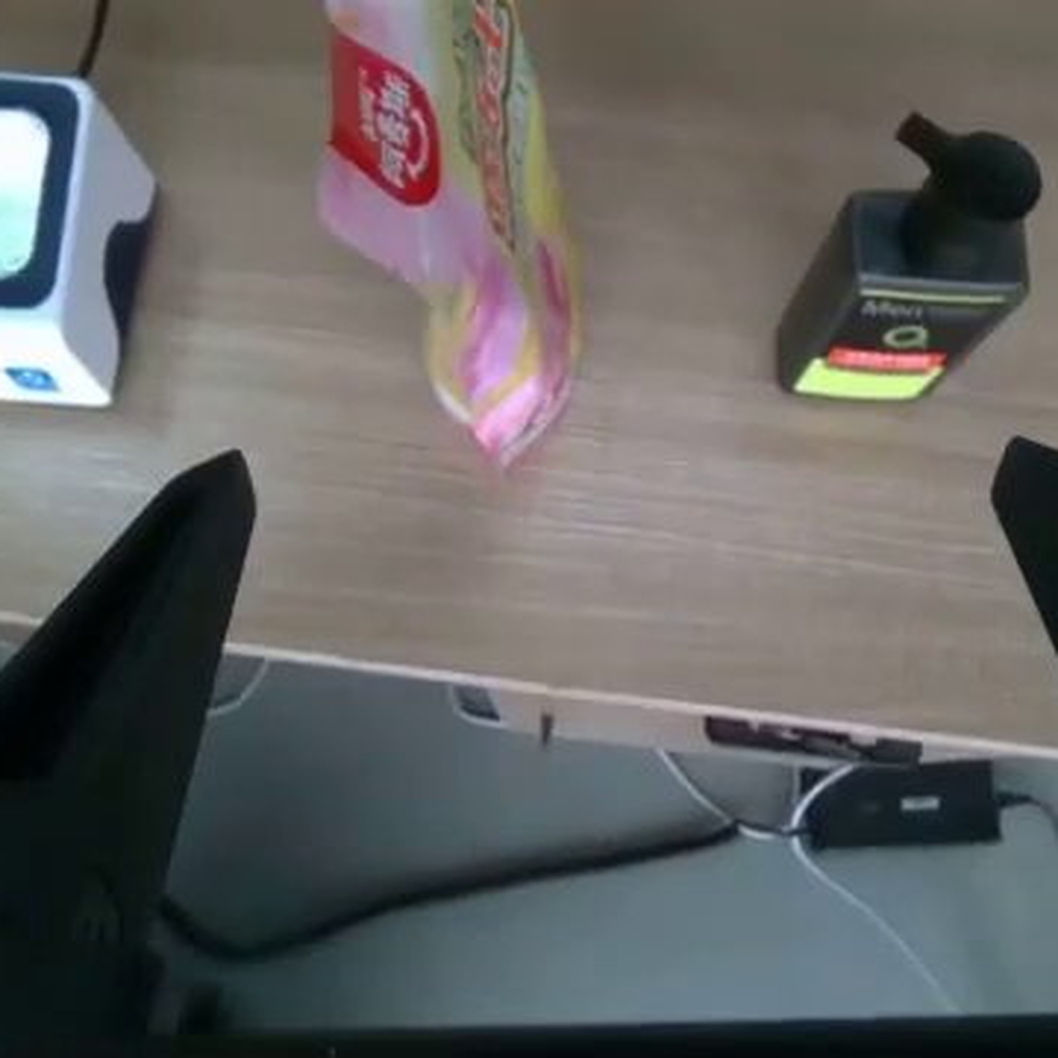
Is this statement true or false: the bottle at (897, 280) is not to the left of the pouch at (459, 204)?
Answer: true
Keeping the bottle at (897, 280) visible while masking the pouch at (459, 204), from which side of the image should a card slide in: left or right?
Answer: left
